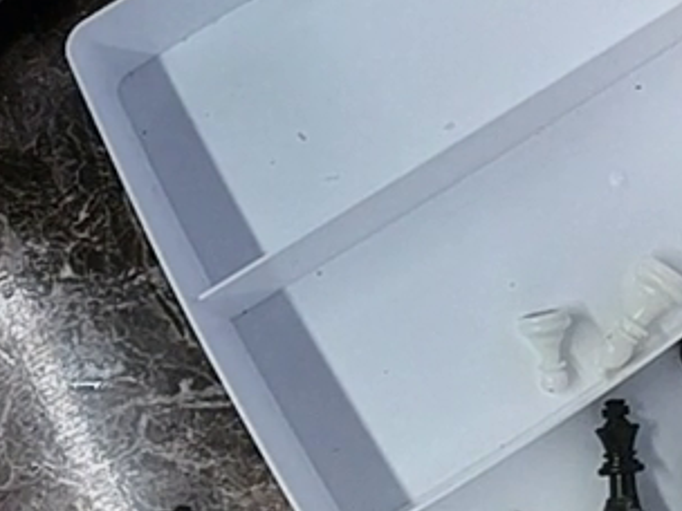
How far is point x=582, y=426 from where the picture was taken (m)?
Around 0.217 m.
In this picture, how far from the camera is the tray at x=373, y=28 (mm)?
Depth: 259 mm.
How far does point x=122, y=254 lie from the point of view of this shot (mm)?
Maybe 257 mm.
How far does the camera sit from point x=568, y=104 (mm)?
It's roughly 234 mm from the lens.
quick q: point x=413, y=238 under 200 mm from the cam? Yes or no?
No.
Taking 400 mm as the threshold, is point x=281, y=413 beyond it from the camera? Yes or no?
No.
